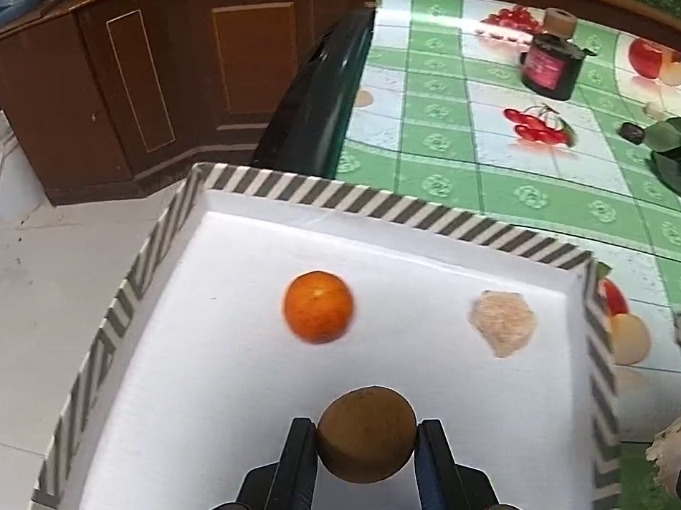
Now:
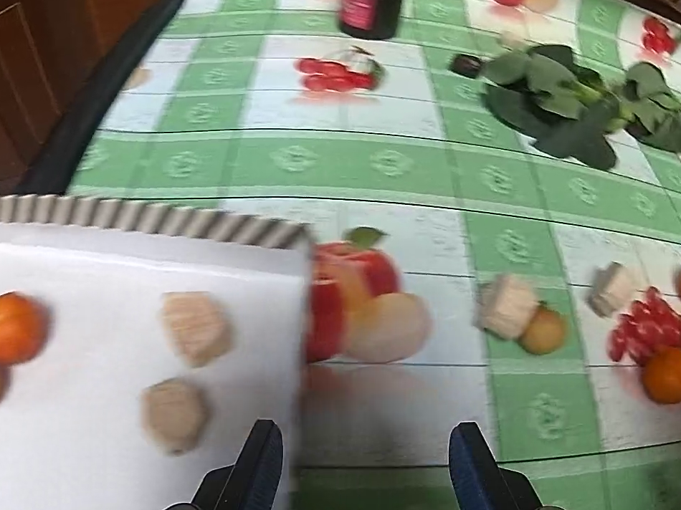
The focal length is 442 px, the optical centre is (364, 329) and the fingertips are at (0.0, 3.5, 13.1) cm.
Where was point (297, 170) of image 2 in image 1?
[535, 206]
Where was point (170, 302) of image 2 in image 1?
[488, 298]
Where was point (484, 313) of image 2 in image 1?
out of view
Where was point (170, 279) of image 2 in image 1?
[464, 281]
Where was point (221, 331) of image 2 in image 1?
[532, 328]
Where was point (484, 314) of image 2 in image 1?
out of view
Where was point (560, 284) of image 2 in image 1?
out of view
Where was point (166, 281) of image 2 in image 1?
[461, 282]
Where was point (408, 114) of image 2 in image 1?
[601, 171]
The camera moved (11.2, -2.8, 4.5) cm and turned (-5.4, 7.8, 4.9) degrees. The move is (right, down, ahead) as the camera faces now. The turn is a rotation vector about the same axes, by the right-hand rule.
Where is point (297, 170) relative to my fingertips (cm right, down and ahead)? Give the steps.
Same point in image 1: (535, 206)
Lens distortion: too large to triangulate
Depth by eye: about 24.5 cm
Right of the camera: about -3.9 cm
Down from the camera: about -9.3 cm
From the fingertips = (right, down, depth) - fingertips = (-3.9, -9.3, 24.5) - (0.0, 3.5, 13.1) = (-3.9, -12.8, 11.4) cm
If I closed now, would that point be between the fingertips? no
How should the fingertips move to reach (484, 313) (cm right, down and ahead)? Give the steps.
Same point in image 1: out of view, so can't triangulate
Depth by eye: about 20.3 cm
Right of the camera: about 5.7 cm
Down from the camera: about -0.8 cm
From the fingertips = (right, down, depth) - fingertips = (5.7, -0.8, 20.3) - (0.0, 3.5, 13.1) = (5.7, -4.3, 7.2) cm
If I closed now, would that point be between the fingertips? no
